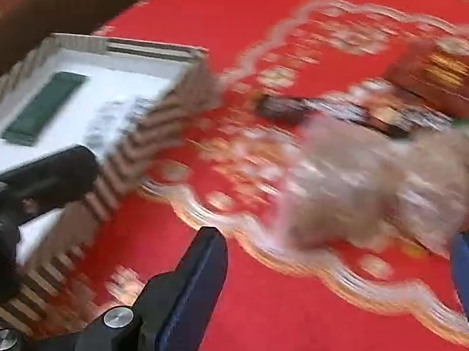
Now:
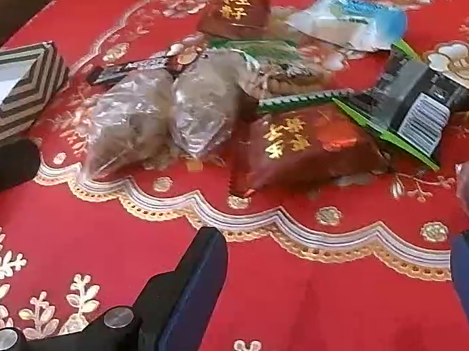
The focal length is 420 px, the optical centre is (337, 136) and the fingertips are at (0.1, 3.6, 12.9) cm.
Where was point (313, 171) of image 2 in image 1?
out of view
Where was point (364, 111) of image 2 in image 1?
out of view
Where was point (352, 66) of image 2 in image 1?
out of view
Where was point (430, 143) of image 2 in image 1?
out of view
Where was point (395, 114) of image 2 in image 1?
out of view
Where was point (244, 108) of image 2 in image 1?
out of view
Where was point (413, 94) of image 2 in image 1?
out of view
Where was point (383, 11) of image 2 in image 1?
out of view
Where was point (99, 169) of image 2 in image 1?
[301, 237]
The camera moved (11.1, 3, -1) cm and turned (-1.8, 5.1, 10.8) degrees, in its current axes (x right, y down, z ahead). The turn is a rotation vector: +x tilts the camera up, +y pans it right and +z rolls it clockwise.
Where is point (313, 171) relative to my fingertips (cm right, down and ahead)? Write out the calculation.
Match in image 1: out of view, so can't triangulate
Estimated depth ≈ 19.5 cm
Right of the camera = (x - centre x) · depth / focal length = (313 - 337) · 19.5 / 420 = -1.1 cm
Down from the camera = (y - centre y) · depth / focal length = (171 - 136) · 19.5 / 420 = 1.6 cm
Offset = (right, down, depth) - fingertips = (-1.1, 1.6, 19.5) - (0.1, 3.6, 12.9) = (-1.2, -2.0, 6.6) cm
Between the fingers? no
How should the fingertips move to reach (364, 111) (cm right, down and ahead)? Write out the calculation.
Match in image 1: out of view, so can't triangulate
Estimated depth ≈ 20.7 cm
Right of the camera = (x - centre x) · depth / focal length = (364 - 337) · 20.7 / 420 = 1.3 cm
Down from the camera = (y - centre y) · depth / focal length = (111 - 136) · 20.7 / 420 = -1.2 cm
Offset = (right, down, depth) - fingertips = (1.3, -1.2, 20.7) - (0.1, 3.6, 12.9) = (1.2, -4.8, 7.8) cm
Between the fingers? no
